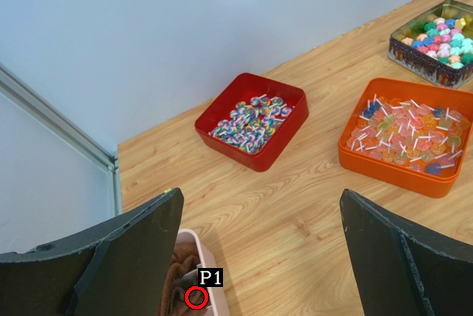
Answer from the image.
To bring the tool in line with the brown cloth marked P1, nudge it left.
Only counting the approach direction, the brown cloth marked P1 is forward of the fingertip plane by 2.2 cm.
